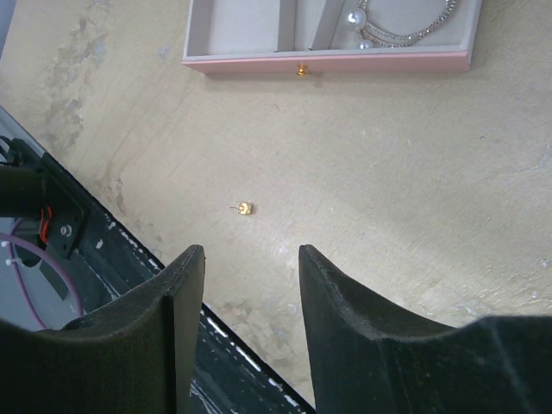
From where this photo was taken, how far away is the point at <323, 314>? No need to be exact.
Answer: 4 in
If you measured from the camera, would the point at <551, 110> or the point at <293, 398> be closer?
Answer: the point at <551, 110>
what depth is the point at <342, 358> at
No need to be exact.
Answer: 3 in
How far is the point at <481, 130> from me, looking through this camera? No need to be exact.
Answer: 9 in
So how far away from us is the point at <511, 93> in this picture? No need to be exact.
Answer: 9 in
